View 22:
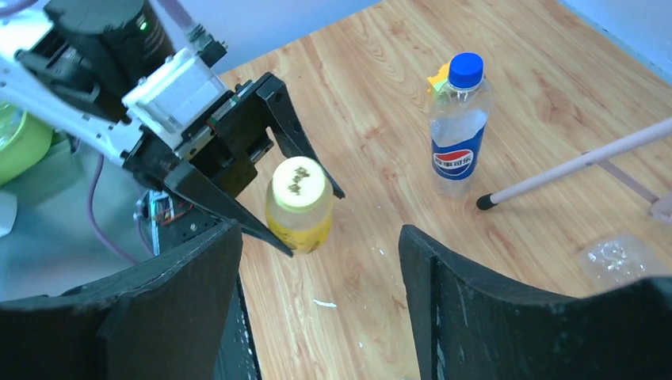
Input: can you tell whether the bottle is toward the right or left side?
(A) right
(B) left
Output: A
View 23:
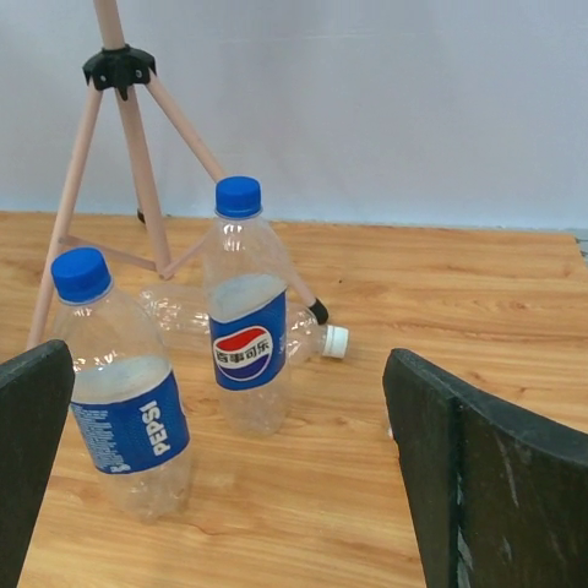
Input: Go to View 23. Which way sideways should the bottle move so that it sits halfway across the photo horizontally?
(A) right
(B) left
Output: A
